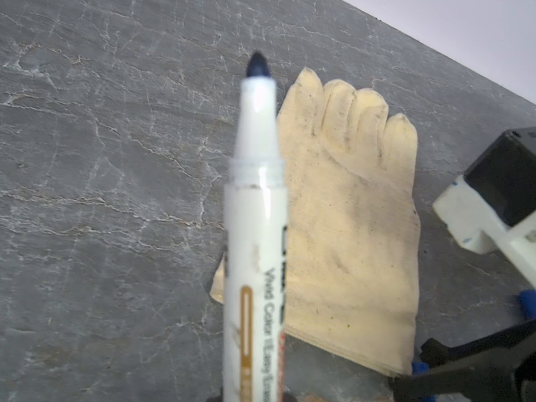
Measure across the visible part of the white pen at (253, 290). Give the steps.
True size ≈ 1.2 cm
Endpoints: (224, 290), (284, 290)
Apparent size = 284 - 224 = 60 px
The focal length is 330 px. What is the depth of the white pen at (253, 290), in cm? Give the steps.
Depth = focal length × true size / apparent size = 330 × 1.2 / 60 = 6.6 cm
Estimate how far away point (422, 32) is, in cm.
45.3
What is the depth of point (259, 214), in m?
0.061
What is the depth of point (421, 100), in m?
0.376
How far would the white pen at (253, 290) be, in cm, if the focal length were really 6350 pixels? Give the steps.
Depth = focal length × true size / apparent size = 6350 × 1.2 / 60 = 127.0 cm
